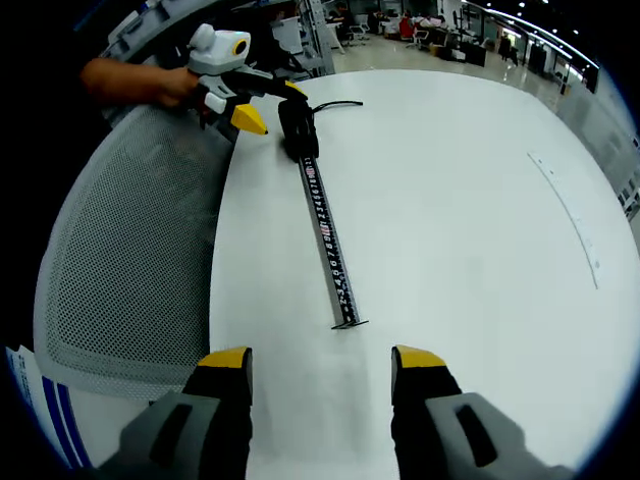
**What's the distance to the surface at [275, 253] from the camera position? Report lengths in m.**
0.240 metres

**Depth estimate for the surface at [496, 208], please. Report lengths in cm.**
21.5 centimetres

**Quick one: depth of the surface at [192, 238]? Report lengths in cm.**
25.2 centimetres

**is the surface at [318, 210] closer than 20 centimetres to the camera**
No

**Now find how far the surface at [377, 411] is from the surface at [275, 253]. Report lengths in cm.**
19.7 centimetres

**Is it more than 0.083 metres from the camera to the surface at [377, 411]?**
Yes

